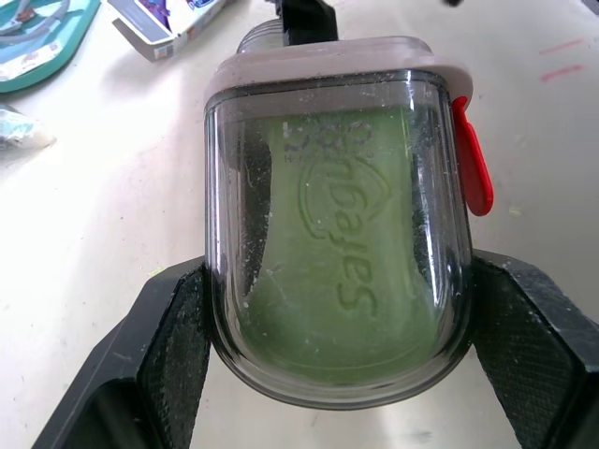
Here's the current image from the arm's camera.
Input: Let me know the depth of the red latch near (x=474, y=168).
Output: 3.5 inches
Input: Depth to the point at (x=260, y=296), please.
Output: 3.3 inches
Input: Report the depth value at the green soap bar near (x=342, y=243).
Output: 3.2 inches
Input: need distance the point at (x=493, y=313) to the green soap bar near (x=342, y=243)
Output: 1.4 inches
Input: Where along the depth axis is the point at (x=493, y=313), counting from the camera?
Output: 3.1 inches
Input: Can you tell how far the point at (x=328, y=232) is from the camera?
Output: 3.3 inches
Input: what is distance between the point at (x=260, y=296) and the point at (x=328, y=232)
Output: 0.8 inches
